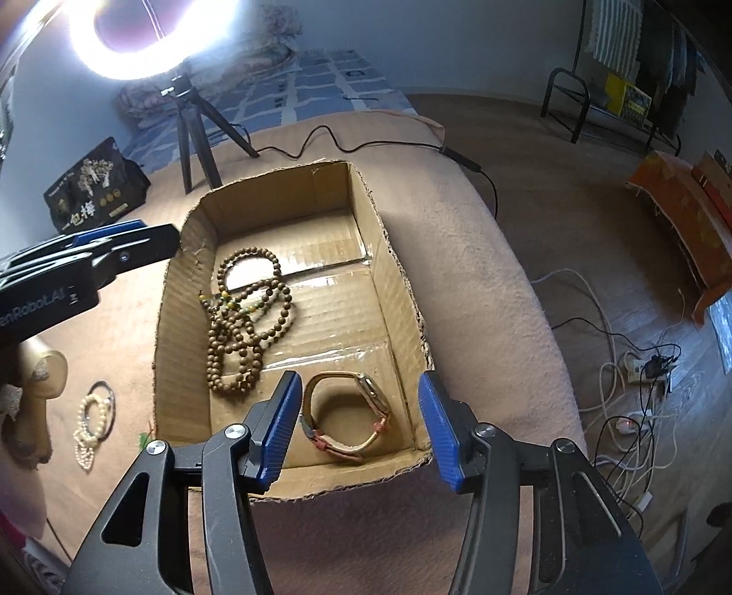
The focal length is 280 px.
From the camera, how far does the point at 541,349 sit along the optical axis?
21.0 cm

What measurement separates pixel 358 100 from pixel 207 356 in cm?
59.2

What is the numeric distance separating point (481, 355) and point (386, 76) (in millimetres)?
1619

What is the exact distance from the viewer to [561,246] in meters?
0.655

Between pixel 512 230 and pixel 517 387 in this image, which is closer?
pixel 517 387

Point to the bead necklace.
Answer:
[247, 321]

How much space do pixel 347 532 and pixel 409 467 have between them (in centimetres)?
9.3

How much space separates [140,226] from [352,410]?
0.190 m

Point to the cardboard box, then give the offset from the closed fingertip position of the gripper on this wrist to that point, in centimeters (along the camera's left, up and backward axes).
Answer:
[398, 293], offset (-2.4, 4.4, -5.5)

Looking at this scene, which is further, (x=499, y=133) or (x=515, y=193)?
(x=499, y=133)

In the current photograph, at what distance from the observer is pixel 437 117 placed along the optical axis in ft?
3.539

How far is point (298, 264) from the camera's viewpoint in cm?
25.4

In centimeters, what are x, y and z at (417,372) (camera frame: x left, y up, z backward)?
(-3.4, -4.1, -16.3)

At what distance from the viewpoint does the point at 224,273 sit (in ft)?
0.830

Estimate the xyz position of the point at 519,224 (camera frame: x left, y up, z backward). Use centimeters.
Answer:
(-46.3, 23.3, -70.5)

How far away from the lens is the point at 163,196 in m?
0.377

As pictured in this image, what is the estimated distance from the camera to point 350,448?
16.2 centimetres

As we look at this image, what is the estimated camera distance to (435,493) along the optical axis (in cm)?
16.0
